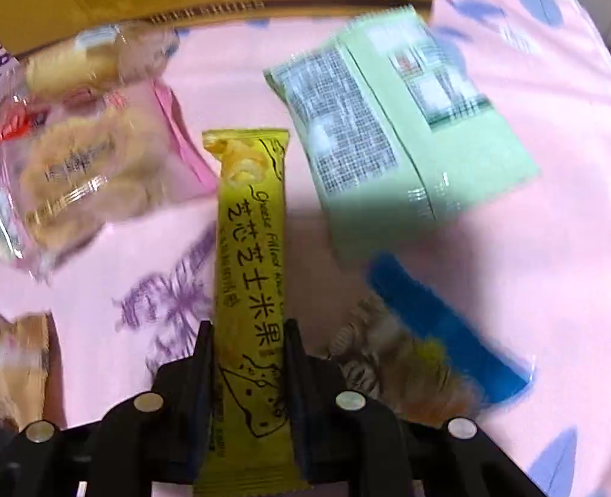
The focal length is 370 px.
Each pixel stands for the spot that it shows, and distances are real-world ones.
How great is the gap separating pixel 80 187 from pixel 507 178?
0.565ft

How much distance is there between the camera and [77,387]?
0.453 ft

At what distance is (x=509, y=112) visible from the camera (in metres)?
0.143

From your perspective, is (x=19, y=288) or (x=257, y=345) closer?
(x=257, y=345)

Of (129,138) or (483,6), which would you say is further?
(483,6)

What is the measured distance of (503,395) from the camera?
0.106m

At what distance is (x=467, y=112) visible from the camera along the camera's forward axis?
0.129 meters

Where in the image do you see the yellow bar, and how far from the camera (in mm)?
(252,267), 115 mm

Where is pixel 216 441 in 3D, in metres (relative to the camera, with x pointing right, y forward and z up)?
(-0.024, 0.096, -0.057)

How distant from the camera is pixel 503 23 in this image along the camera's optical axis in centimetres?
15.7

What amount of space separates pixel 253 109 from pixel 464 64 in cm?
10.7

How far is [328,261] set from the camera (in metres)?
0.139

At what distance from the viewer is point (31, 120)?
166 millimetres

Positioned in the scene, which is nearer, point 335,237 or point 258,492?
point 258,492

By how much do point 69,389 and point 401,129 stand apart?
18.1cm

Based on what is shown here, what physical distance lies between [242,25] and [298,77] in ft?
0.285

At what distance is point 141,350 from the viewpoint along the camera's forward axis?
0.140m

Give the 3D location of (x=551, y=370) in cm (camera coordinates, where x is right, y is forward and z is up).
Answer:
(9.5, 11.3, -4.6)
